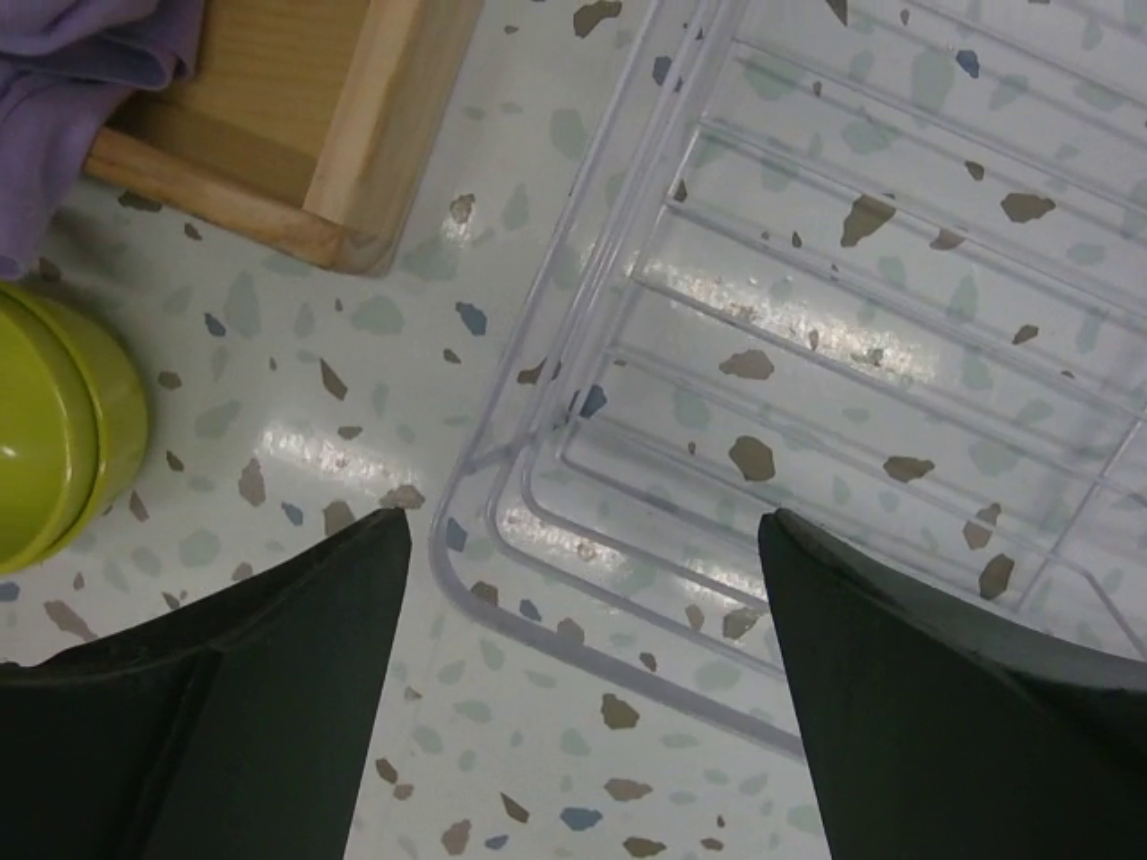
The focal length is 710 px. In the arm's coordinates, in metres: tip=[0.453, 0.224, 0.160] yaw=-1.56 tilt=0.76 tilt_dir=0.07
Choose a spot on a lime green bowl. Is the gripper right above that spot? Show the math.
Lime green bowl: pixel (38, 457)
Going straight down, the gripper lands at: (605, 444)
Gap right in the picture ≈ -0.225 m
Gap up in the picture ≈ -0.004 m
Picture right, in the arm's axes = (cos(yaw), sin(yaw)) = (cos(-1.56), sin(-1.56)) = (0.011, -1.000)
Picture up, in the arm's axes = (-sin(yaw), cos(yaw)) = (1.000, 0.011)
Move = gap right * picture right + gap up * picture up = -0.225 * (0.011, -1.000) + (-0.004) * (1.000, 0.011) = (-0.006, 0.225) m
New position = tip + move = (0.453, 0.224) + (-0.006, 0.225) = (0.447, 0.449) m
Length of the move = sqrt((-0.006)^2 + 0.225^2) = 0.225 m
Lined up (within 0.02 m)? 0.225 >= 0.02, so no
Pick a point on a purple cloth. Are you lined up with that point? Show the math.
Purple cloth: pixel (58, 97)
Going straight down, the gripper lands at: (605, 444)
Gap right in the picture ≈ -0.171 m
Gap up in the picture ≈ 0.117 m
Picture right, in the arm's axes = (cos(yaw), sin(yaw)) = (cos(-1.56), sin(-1.56)) = (0.011, -1.000)
Picture up, in the arm's axes = (-sin(yaw), cos(yaw)) = (1.000, 0.011)
Move = gap right * picture right + gap up * picture up = -0.171 * (0.011, -1.000) + 0.117 * (1.000, 0.011) = (0.115, 0.172) m
New position = tip + move = (0.453, 0.224) + (0.115, 0.172) = (0.568, 0.396) m
Length of the move = sqrt(0.115^2 + 0.172^2) = 0.207 m
Lined up (within 0.02 m)? 0.207 >= 0.02, so no
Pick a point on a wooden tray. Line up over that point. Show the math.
Wooden tray: pixel (296, 142)
Going straight down, the gripper lands at: (605, 444)
Gap right in the picture ≈ -0.118 m
Gap up in the picture ≈ 0.117 m
Picture right, in the arm's axes = (cos(yaw), sin(yaw)) = (cos(-1.56), sin(-1.56)) = (0.011, -1.000)
Picture up, in the arm's axes = (-sin(yaw), cos(yaw)) = (1.000, 0.011)
Move = gap right * picture right + gap up * picture up = -0.118 * (0.011, -1.000) + 0.117 * (1.000, 0.011) = (0.116, 0.119) m
New position = tip + move = (0.453, 0.224) + (0.116, 0.119) = (0.569, 0.343) m
Length of the move = sqrt(0.116^2 + 0.119^2) = 0.166 m
Lined up to begin with (within 0.02 m)? 0.166 >= 0.02, so no
